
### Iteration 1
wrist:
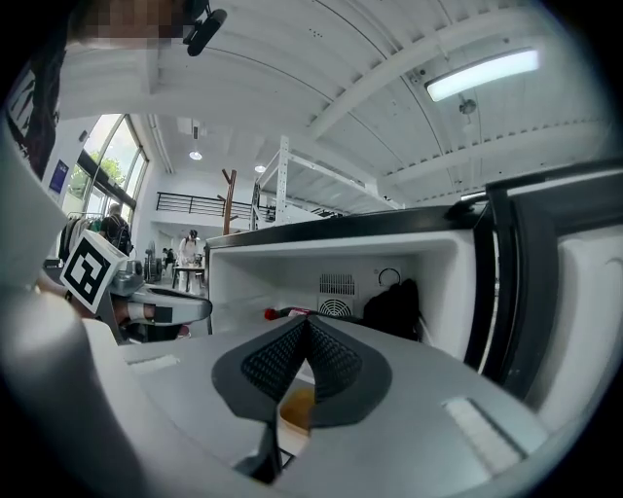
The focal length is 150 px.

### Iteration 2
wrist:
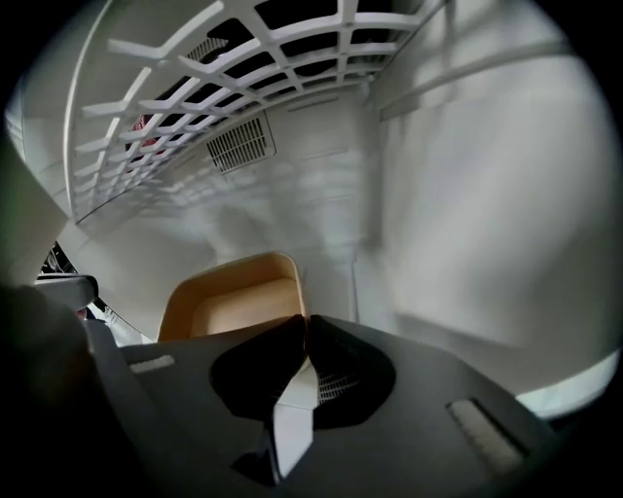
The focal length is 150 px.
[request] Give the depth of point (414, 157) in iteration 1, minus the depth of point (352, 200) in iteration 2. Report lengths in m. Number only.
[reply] 1.8
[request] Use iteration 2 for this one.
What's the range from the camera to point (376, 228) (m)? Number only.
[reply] 0.2
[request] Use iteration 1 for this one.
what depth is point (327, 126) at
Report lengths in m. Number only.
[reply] 1.4
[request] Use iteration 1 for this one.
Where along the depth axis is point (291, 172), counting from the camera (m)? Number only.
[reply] 1.0
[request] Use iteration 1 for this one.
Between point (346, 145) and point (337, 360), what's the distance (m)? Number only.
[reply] 2.5
